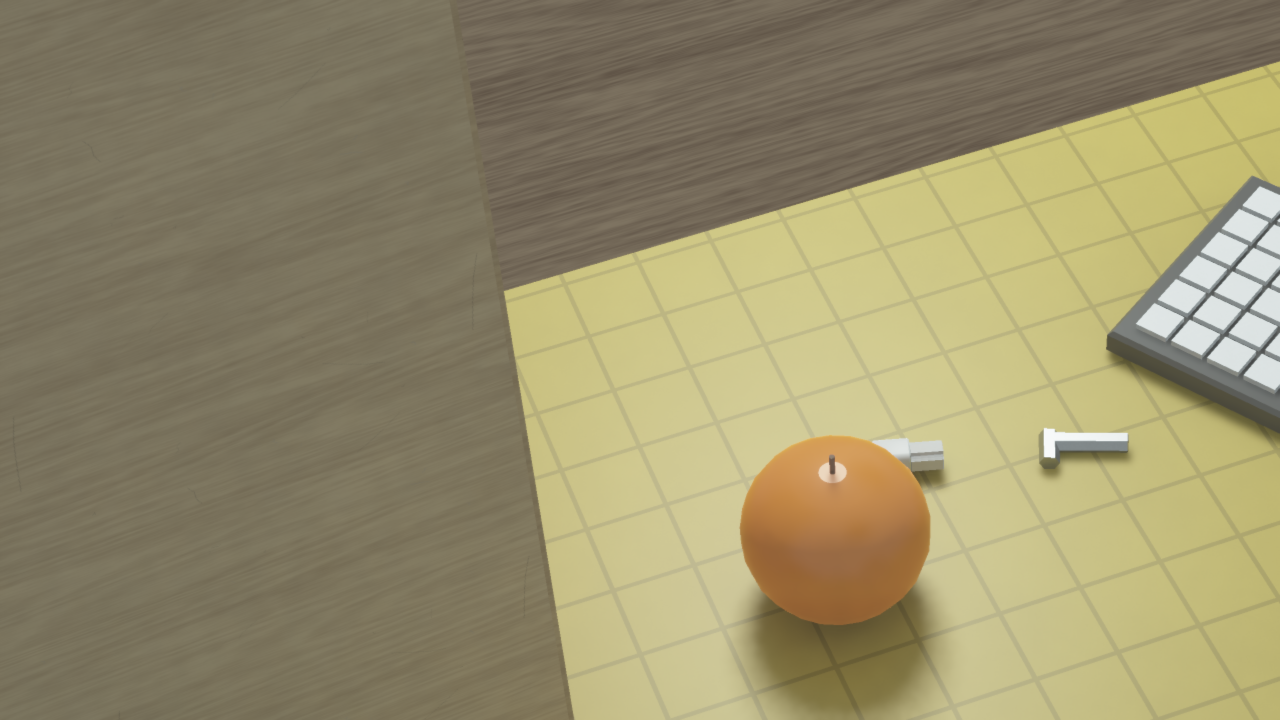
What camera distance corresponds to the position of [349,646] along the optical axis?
1094 millimetres

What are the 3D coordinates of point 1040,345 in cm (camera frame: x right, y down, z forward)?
(18.8, -0.7, 134.5)

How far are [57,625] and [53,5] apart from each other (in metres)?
0.270

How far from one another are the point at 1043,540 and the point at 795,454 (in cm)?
12.8

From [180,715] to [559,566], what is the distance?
0.798ft

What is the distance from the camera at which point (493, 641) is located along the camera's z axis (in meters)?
1.127

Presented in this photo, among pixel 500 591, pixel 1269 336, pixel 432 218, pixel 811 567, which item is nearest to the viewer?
pixel 432 218

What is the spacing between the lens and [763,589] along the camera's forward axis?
1224 mm

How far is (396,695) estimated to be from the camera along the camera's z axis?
1.126 m

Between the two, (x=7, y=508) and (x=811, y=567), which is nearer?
(x=7, y=508)

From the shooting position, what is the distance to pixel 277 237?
939mm

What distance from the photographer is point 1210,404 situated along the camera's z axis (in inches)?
51.65

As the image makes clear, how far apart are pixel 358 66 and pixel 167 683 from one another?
11.07 inches

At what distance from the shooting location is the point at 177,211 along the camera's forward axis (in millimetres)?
915

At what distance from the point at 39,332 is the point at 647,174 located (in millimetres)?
1808

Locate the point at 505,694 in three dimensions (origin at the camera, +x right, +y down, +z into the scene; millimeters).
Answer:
(-54, 135, 1153)

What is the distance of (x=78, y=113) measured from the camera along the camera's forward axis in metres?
0.873

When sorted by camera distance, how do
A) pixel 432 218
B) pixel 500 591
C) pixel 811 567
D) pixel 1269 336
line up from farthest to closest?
pixel 1269 336, pixel 811 567, pixel 500 591, pixel 432 218

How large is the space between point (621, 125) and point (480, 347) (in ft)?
5.794

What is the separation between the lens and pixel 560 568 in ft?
4.188

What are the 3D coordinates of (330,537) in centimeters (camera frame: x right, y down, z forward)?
(-11.3, 6.5, 104.8)

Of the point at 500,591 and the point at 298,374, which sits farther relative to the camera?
the point at 500,591
